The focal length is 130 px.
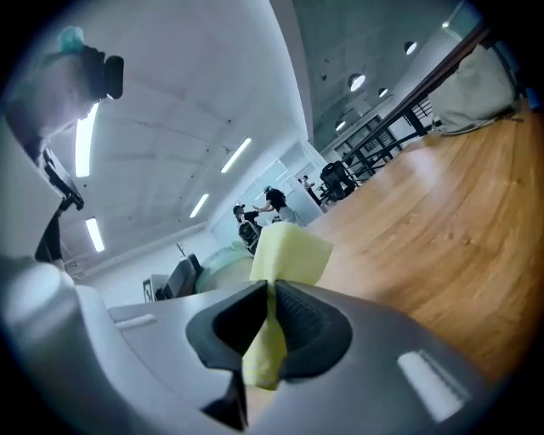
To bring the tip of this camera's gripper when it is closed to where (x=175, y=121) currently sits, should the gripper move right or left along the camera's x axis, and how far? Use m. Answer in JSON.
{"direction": "left", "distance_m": 2.017}

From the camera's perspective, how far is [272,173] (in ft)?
13.40

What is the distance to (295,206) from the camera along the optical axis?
13.280ft

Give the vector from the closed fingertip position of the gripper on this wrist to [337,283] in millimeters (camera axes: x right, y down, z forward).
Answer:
(144, 88, 128)

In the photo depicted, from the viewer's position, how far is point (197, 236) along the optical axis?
4963 mm

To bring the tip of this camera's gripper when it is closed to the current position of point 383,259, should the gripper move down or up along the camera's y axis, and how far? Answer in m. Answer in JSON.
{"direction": "down", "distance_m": 0.027}

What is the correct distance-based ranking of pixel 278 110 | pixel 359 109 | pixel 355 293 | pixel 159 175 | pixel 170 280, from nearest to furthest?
1. pixel 170 280
2. pixel 355 293
3. pixel 159 175
4. pixel 278 110
5. pixel 359 109

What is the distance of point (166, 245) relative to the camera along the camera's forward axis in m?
3.91

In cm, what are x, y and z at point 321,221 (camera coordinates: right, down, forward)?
(27.9, 3.0, 69.7)

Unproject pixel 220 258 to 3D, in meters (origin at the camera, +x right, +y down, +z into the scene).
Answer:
(-0.058, 0.048, 0.134)

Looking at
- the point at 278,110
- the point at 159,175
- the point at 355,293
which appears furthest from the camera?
the point at 278,110

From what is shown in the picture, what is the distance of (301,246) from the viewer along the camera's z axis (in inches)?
4.47

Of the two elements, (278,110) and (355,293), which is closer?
(355,293)

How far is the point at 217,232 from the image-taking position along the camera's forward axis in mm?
5226

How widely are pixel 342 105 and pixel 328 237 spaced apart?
687.3cm

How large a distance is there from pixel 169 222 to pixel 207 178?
2251 millimetres

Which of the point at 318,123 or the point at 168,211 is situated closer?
the point at 168,211

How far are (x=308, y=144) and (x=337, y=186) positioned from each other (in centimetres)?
203.9

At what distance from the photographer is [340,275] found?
24.7 cm

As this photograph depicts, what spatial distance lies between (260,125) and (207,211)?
12.954ft

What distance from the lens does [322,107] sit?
408.7 cm

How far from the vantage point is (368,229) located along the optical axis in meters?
0.30

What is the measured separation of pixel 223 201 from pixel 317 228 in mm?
4775

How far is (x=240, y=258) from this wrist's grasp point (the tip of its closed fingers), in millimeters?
41

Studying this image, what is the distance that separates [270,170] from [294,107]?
2067 millimetres

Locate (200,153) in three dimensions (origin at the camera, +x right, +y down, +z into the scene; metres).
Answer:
(-2.071, -1.808, 3.210)

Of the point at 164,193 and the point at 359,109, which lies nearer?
the point at 164,193
